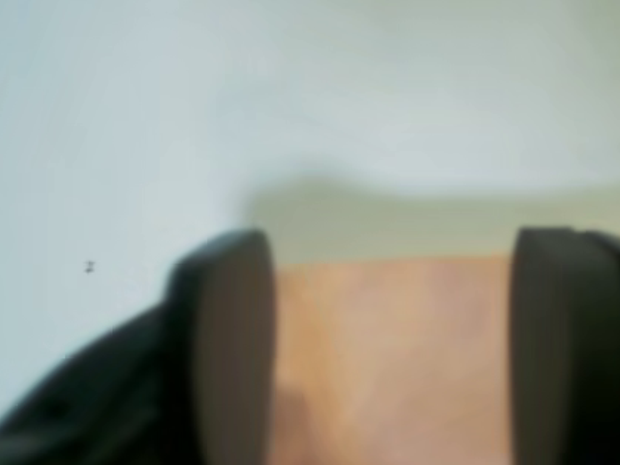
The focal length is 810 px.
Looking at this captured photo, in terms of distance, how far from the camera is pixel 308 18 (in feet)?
0.64

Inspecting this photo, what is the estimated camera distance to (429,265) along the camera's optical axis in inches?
6.92

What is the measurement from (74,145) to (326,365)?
3.21 inches

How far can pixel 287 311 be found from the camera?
0.593ft

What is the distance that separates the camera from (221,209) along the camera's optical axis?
0.19 meters

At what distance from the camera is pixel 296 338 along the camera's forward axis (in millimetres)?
179

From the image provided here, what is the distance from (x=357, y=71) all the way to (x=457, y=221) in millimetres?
42

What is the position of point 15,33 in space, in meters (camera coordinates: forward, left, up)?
(0.214, 0.070, 0.047)

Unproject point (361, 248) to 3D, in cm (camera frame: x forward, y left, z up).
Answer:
(18.2, -1.2, -0.4)

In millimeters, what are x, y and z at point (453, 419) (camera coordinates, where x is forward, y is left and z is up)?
(167, -31, -40)

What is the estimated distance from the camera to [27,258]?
0.661 feet

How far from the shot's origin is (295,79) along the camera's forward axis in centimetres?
19.4

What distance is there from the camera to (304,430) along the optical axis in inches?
6.85

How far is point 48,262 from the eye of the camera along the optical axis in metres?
0.20

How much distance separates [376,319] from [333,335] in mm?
10
